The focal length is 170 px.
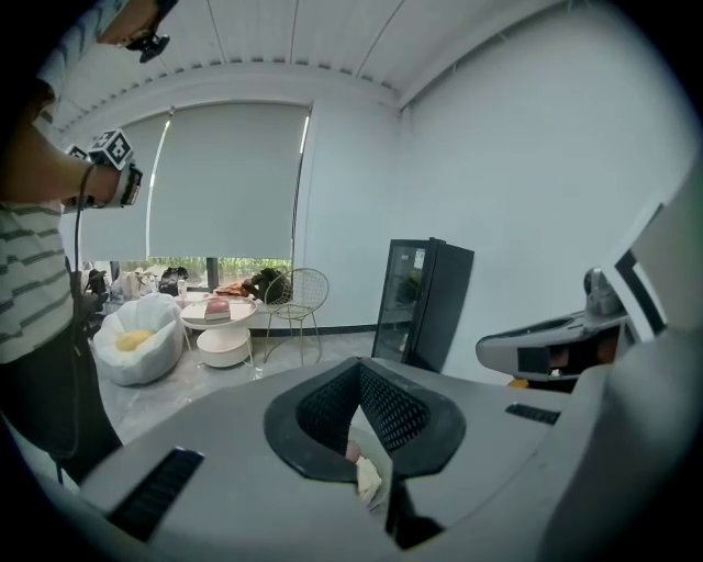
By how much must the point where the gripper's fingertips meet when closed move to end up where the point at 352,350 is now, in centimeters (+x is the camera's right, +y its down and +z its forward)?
(-3.9, 62.4, 137.4)

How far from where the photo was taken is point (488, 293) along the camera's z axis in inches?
32.21

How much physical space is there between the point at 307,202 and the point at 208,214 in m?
1.002

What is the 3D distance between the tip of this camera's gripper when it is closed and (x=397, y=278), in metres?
0.929

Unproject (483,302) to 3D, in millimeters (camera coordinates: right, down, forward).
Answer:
(767, 141, 841)

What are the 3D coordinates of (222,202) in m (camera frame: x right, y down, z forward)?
(-1.275, -0.735, 1.256)

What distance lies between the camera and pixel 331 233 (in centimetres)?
151.5

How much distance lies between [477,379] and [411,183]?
5.738 feet

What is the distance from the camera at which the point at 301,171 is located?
4.335 ft

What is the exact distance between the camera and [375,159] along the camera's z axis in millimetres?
1480

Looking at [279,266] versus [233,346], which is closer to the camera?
[233,346]

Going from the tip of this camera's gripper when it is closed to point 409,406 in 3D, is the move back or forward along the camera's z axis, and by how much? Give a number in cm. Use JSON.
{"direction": "back", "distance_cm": 4.8}

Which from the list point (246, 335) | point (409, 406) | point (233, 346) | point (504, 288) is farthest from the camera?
point (246, 335)

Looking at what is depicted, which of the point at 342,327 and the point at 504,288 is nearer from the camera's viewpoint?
the point at 504,288

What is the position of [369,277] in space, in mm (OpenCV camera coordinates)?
(149, -18, 1718)

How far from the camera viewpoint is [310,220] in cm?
143.7

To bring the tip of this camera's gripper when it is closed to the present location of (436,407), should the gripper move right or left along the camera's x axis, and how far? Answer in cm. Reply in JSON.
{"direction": "right", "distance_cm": 2.4}

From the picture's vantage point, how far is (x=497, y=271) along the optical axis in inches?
30.27

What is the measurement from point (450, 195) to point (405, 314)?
94.0 centimetres

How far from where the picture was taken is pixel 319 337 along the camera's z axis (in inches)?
64.50

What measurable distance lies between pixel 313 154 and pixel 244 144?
0.734 m

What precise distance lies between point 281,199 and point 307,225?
0.389 m

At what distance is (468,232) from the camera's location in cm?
94.6

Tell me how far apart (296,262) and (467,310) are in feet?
4.676

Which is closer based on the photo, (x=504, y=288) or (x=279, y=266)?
(x=504, y=288)

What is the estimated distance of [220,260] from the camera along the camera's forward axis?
57.18 inches

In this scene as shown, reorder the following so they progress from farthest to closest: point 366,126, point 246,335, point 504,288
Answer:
point 366,126 → point 246,335 → point 504,288
